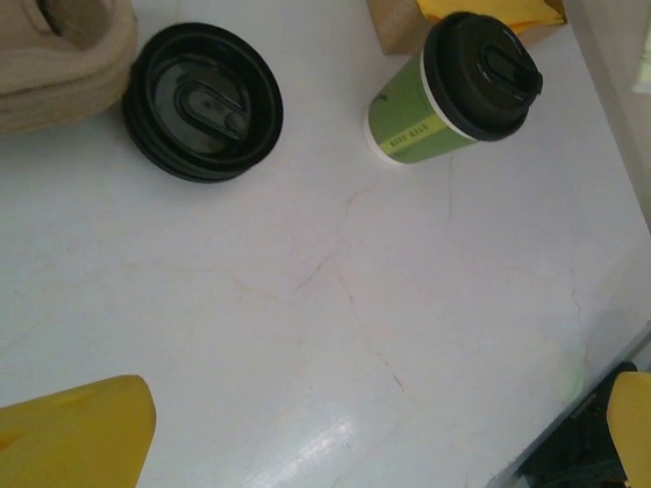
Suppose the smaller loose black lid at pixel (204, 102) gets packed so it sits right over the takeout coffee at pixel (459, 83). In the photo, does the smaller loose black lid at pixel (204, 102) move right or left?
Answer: right
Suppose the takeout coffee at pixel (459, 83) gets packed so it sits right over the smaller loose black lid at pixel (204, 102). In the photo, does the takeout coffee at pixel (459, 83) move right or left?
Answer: left
